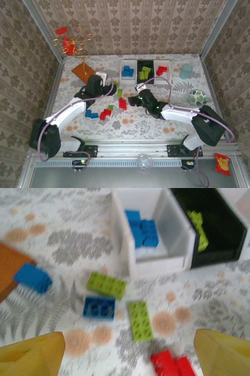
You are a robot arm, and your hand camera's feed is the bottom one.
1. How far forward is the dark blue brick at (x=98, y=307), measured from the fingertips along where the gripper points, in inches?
5.1 in
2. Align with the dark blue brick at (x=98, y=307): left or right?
left
